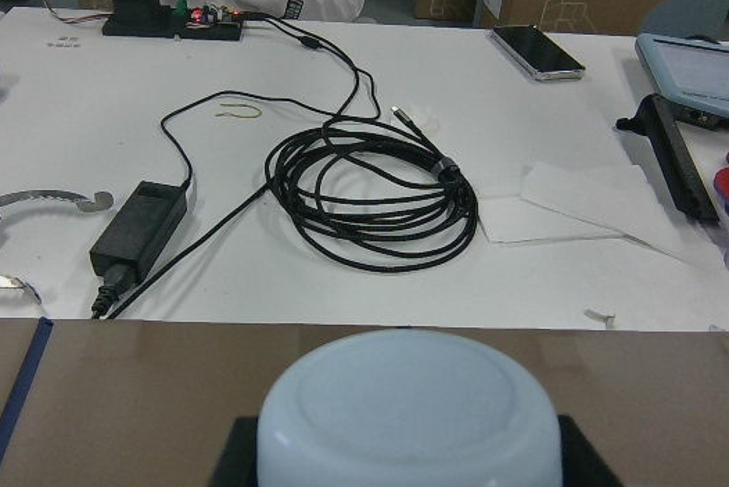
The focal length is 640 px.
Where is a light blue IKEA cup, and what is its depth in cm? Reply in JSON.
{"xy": [403, 437], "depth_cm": 11.2}
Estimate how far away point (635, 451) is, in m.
0.380
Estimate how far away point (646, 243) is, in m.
0.643
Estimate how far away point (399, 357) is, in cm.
13.6
